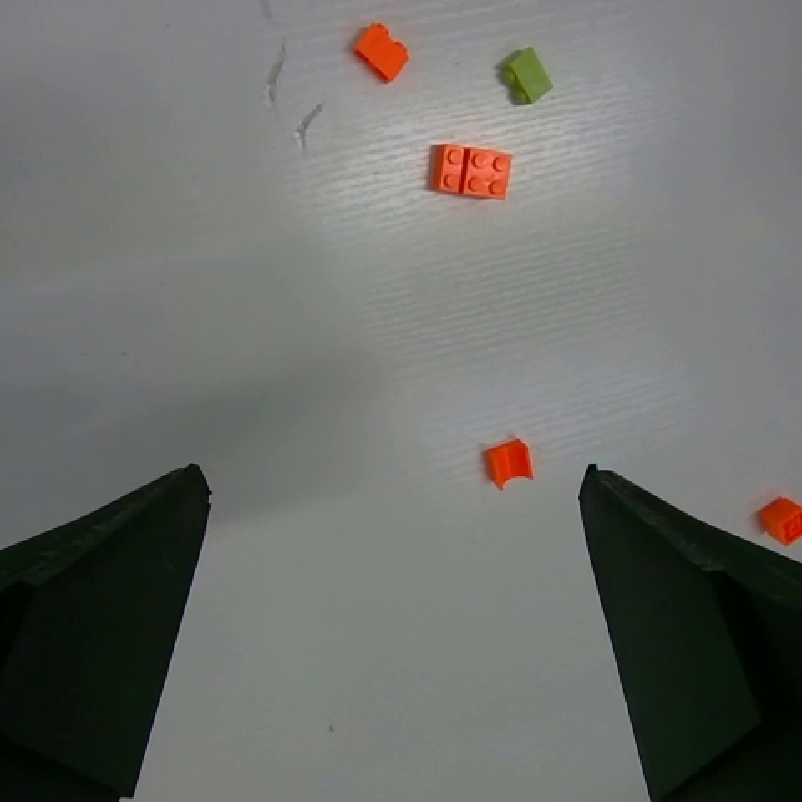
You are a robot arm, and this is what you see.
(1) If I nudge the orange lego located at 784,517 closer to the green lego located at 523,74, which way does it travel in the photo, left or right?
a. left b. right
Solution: a.
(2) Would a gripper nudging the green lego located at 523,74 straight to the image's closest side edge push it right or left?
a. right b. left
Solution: a.
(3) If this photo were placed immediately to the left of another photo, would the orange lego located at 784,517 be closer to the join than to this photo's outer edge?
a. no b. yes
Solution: b.
